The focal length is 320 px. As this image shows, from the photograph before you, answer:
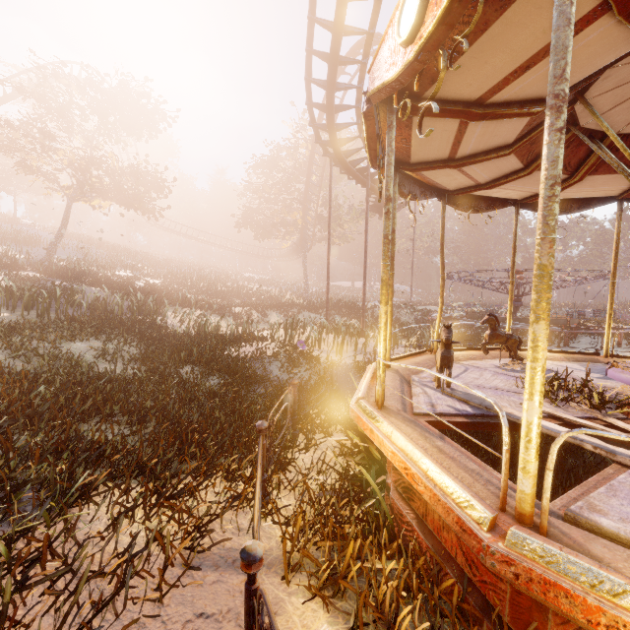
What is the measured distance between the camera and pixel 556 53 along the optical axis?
1.65 metres

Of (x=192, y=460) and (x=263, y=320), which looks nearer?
(x=192, y=460)

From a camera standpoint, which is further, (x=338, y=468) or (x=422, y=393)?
(x=338, y=468)

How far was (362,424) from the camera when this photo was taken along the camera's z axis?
11.0ft

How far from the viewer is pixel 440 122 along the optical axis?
12.4 ft

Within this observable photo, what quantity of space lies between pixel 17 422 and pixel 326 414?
5.12 m

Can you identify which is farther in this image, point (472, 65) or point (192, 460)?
point (192, 460)

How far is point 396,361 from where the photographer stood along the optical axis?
608 cm

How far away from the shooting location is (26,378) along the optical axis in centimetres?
561

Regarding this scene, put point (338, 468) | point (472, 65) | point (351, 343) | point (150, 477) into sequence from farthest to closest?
point (351, 343), point (338, 468), point (150, 477), point (472, 65)

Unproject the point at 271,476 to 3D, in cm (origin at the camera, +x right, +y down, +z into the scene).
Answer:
(-61, 227, 441)

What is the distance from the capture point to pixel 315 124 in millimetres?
13922

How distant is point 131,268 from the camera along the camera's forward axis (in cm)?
3212

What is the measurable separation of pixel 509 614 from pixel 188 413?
5569 millimetres

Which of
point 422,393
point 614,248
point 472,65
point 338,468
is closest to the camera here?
point 472,65

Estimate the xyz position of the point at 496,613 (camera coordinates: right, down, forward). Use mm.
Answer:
(1270, 2090, 2203)

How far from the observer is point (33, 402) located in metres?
4.48

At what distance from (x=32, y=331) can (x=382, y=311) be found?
33.1 feet

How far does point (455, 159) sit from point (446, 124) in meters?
1.06

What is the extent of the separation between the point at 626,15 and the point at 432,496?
142 inches

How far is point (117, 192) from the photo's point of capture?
77.5 feet

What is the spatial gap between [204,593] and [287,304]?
904 inches

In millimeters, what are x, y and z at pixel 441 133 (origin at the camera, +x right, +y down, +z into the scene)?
(1619, -2324, 4031)
